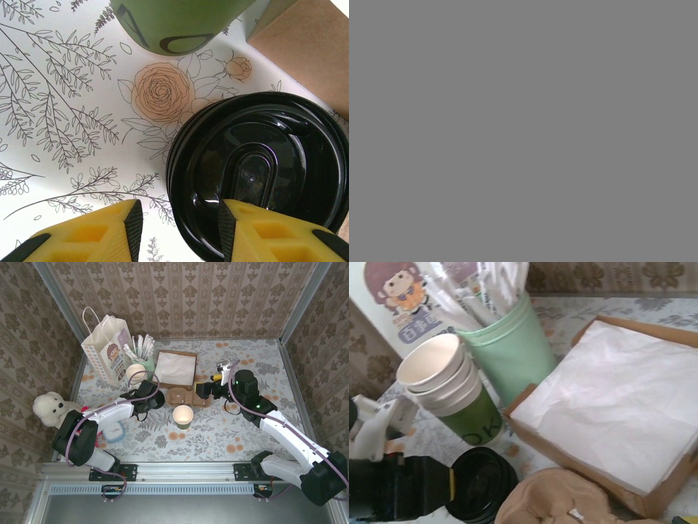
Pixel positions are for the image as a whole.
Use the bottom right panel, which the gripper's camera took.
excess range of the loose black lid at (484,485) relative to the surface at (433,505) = 6.6 cm
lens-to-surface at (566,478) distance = 33.5 cm
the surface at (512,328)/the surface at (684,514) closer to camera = The surface at (684,514)
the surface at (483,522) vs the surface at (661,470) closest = The surface at (661,470)
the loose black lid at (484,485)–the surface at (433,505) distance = 7.9 cm
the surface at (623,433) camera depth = 34.4 cm
